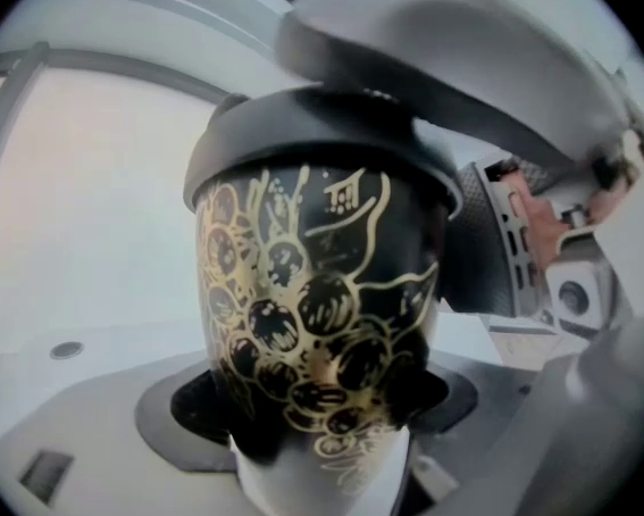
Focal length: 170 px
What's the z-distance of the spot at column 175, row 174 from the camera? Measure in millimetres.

549

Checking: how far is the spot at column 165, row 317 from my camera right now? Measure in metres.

0.52

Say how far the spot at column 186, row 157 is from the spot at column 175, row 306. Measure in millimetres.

661

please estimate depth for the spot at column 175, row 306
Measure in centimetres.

56

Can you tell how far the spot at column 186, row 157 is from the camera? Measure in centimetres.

58

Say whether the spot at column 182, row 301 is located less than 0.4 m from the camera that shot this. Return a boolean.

false

